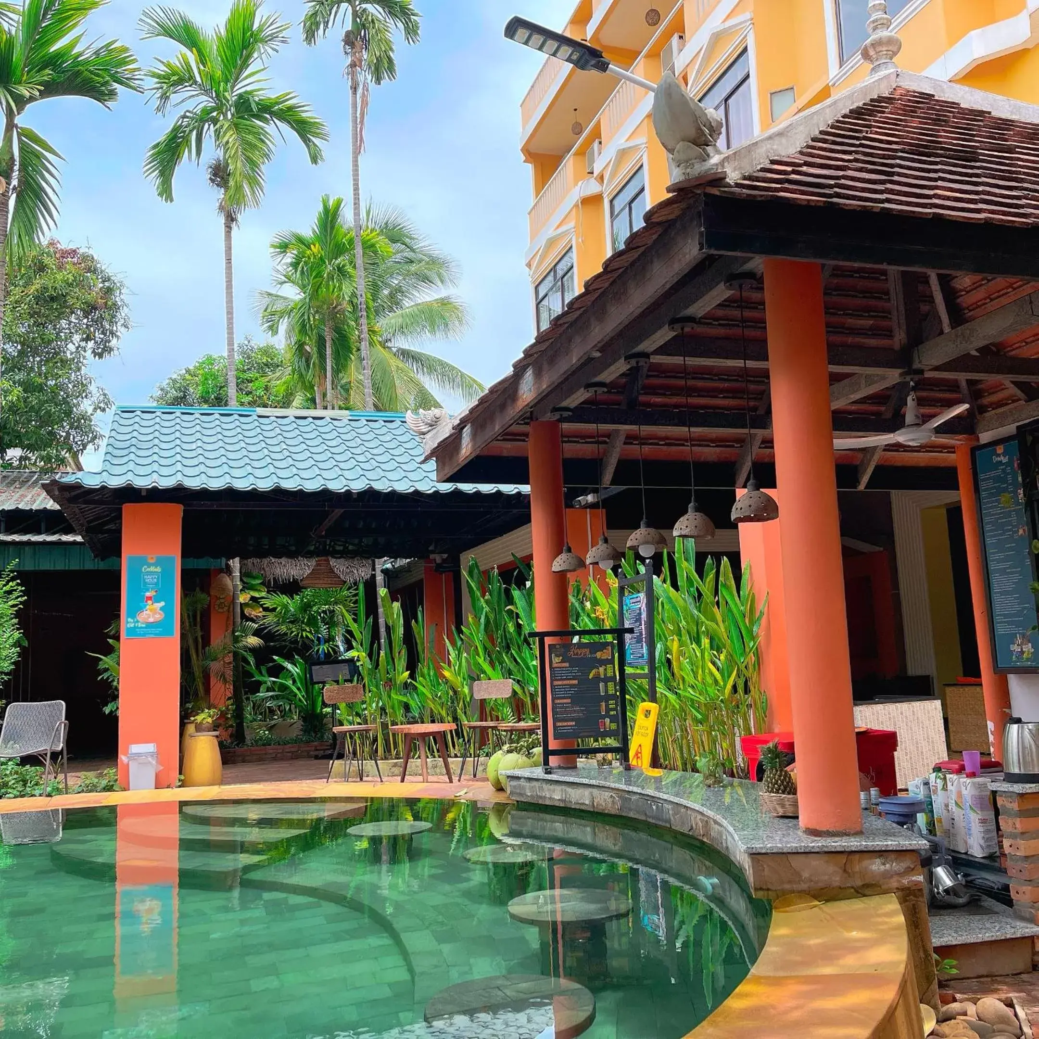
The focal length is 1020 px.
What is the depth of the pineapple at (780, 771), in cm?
455.1
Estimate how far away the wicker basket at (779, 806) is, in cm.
445.3
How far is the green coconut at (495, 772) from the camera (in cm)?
834.4
